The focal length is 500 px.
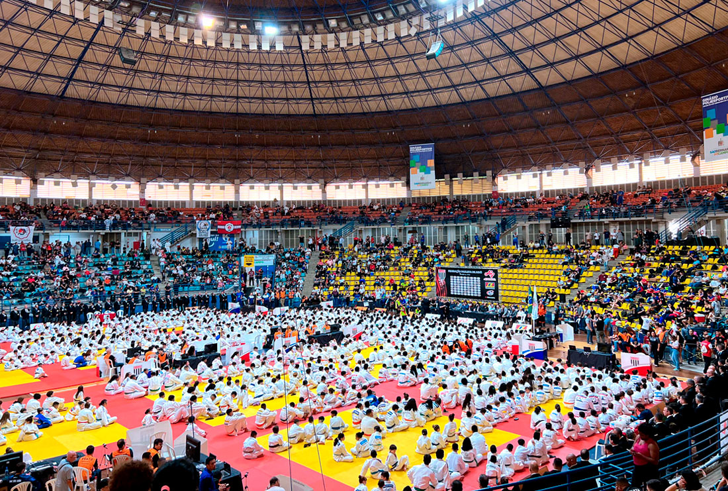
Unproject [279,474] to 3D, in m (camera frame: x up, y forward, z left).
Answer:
(-5.24, 11.48, 1.93)

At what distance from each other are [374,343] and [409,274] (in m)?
16.9

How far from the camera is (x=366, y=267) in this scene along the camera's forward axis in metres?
45.2

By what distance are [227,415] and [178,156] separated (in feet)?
133

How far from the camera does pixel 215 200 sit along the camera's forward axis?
53938 millimetres

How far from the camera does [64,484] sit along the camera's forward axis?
9.62 metres

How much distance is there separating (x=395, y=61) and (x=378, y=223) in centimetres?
1675

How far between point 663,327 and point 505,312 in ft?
31.8

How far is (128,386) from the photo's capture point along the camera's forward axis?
60.3 feet

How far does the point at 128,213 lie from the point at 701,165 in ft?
166

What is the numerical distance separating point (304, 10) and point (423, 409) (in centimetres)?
3110

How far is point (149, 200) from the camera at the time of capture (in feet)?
170

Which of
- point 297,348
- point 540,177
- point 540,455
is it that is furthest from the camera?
point 540,177

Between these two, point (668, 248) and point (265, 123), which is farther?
point (265, 123)

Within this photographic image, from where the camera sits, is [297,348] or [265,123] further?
[265,123]

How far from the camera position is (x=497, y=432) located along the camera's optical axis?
14.4 metres

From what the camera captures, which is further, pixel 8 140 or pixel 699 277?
pixel 8 140

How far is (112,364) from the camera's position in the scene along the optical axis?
69.4 feet

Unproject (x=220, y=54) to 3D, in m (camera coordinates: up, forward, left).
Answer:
(15.43, 40.50, 11.56)

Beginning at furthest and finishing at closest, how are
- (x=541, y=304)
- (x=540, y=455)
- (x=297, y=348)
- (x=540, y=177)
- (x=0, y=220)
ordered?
(x=540, y=177) → (x=0, y=220) → (x=541, y=304) → (x=297, y=348) → (x=540, y=455)

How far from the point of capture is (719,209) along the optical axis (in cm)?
3331

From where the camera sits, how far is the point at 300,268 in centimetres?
4716

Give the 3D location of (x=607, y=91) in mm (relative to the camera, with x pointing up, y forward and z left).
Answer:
(11565, 37812, -18320)
